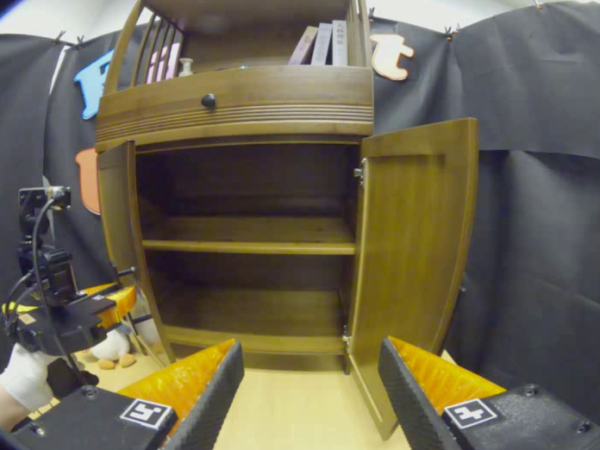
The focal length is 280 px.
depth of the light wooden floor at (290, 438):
14.8 in
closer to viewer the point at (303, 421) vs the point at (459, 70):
the point at (303, 421)
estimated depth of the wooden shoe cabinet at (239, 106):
17.1 in
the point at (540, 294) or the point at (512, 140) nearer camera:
the point at (540, 294)
